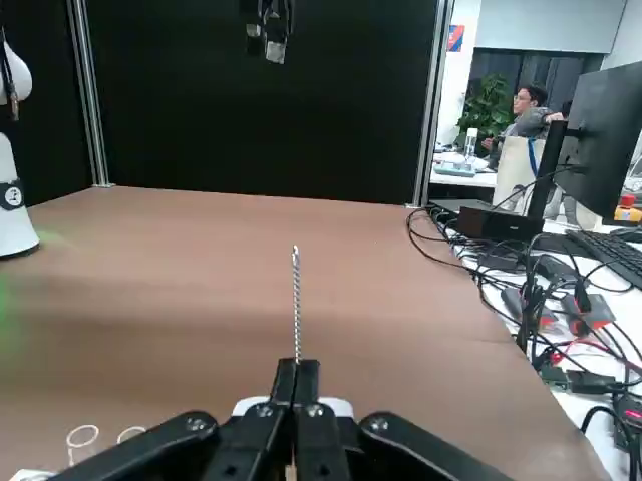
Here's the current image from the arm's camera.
In this picture, how far from the camera is the point at (331, 183)?
a. 1.2ft
b. 2.4ft
c. 8.9ft
d. 4.6ft
d
What distance is the point at (418, 193) from the camera at?
a. 9.6ft
b. 4.6ft
c. 20.2ft
d. 2.2ft
b
Need depth of the point at (274, 101) from the camera.
a. 4.3ft
b. 7.5ft
c. 22.4ft
d. 12.9ft
a
